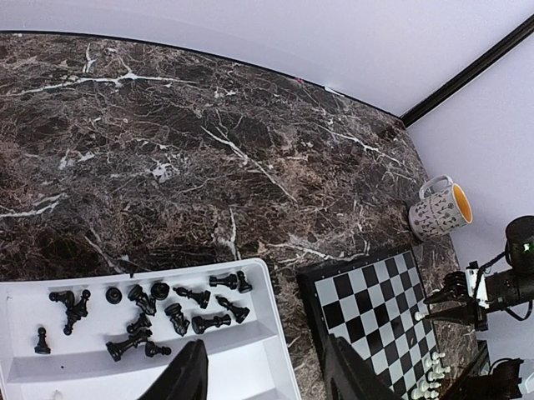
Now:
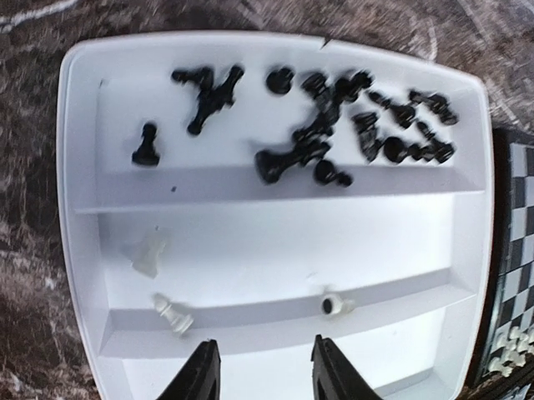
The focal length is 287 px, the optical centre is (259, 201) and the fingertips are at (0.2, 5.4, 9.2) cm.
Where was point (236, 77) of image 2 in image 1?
[86, 298]
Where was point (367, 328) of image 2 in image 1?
out of view
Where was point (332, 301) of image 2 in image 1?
out of view
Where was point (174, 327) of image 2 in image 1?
out of view
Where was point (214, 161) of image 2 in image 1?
[83, 349]
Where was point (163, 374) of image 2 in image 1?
out of view
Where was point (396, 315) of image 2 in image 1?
out of view
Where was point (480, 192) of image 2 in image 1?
[276, 336]
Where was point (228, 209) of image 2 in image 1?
[97, 378]
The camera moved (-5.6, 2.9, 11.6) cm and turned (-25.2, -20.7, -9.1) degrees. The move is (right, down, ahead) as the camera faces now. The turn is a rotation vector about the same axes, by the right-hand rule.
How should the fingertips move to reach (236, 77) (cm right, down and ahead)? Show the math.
Match in image 1: (86, 298)
Lens distortion: too large to triangulate
Depth by eye ≈ 15.0 cm
Right of the camera ≈ -1.3 cm
Down from the camera ≈ -6.9 cm
Offset = (right, down, depth) - fingertips = (-1.3, -6.9, 15.0) - (0.2, 5.4, 9.2) = (-1.5, -12.3, 5.8) cm
Is that point where the fingertips would close? no
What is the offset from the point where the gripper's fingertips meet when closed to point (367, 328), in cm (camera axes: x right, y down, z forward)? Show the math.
Match in image 1: out of view, so can't triangulate
Depth by eye ≈ 16.0 cm
Right of the camera ≈ 6.8 cm
Down from the camera ≈ 8.1 cm
Offset = (right, down, depth) - fingertips = (6.8, 8.1, 16.0) - (0.2, 5.4, 9.2) = (6.6, 2.7, 6.8) cm
Is that point where the fingertips would close? no
